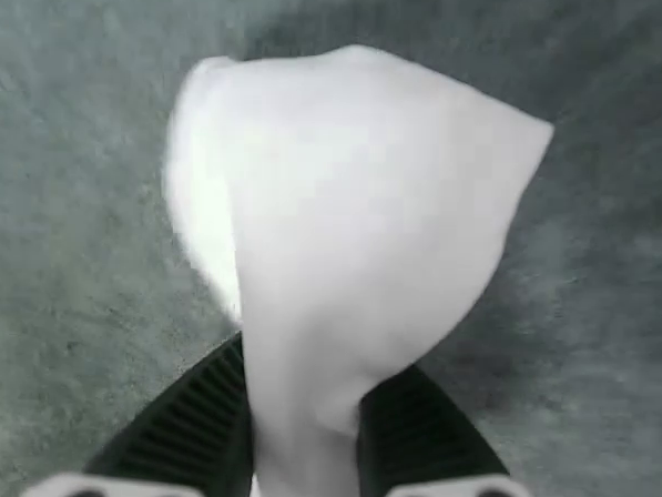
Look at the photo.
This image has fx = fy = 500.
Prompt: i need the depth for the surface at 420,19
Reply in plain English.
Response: It's 18.8 cm away.

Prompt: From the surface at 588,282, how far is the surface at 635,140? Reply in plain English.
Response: 5.2 cm or so.

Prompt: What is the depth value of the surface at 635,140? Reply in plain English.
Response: It's about 17.2 cm away.

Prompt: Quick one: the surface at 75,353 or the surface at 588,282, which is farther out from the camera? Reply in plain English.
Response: The surface at 75,353 is the farther one.

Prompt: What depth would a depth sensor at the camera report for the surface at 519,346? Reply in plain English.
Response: It's about 19.1 cm away.

